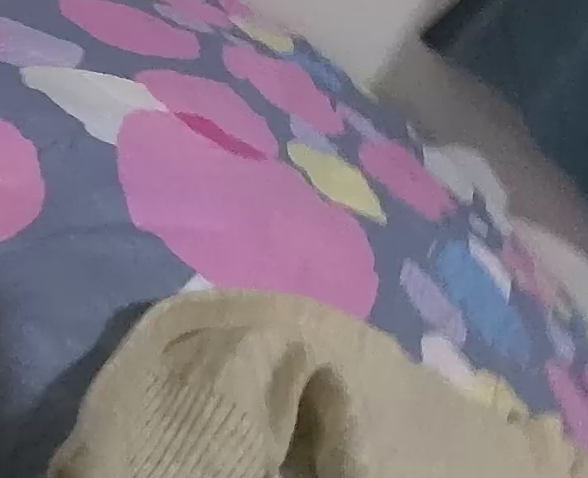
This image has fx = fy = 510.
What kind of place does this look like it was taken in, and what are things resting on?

On a bed with patterned bedding

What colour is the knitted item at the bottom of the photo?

The knitted item is beige.

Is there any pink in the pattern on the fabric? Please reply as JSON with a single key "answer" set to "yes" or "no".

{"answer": "yes"}

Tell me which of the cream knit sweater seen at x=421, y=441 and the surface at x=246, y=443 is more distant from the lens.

cream knit sweater seen at x=421, y=441

